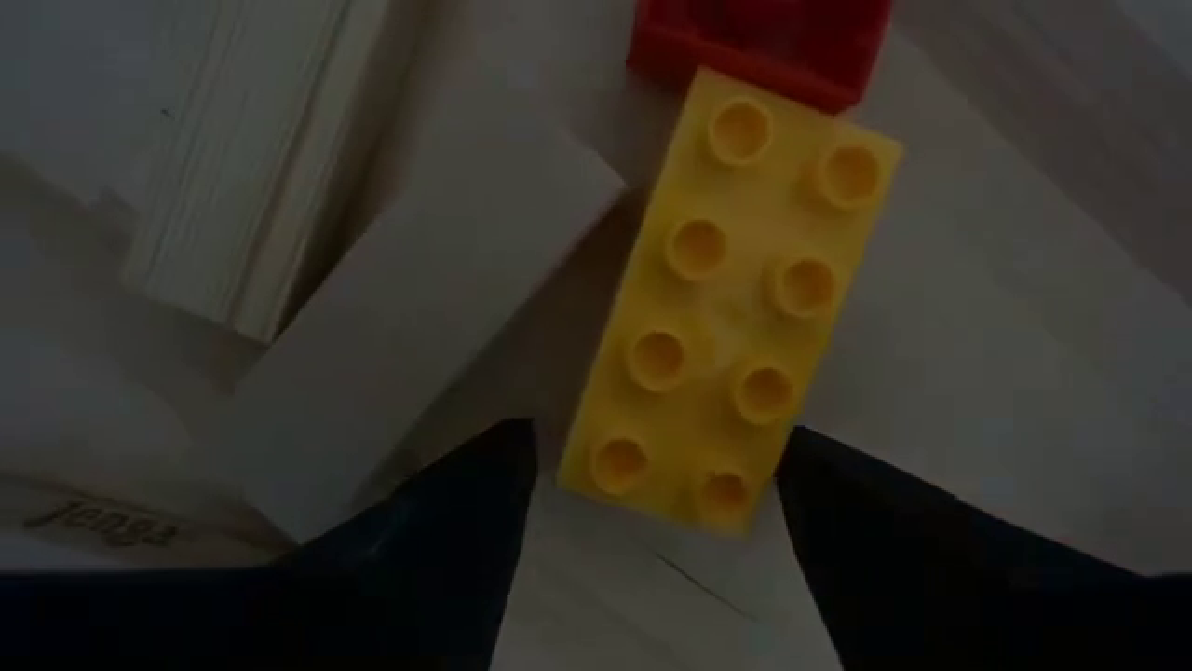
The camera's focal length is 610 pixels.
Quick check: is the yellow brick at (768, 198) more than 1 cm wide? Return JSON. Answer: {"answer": true}
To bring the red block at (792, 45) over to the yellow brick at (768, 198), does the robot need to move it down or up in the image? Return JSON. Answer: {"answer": "down"}
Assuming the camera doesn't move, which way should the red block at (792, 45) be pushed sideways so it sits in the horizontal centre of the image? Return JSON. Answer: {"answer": "left"}
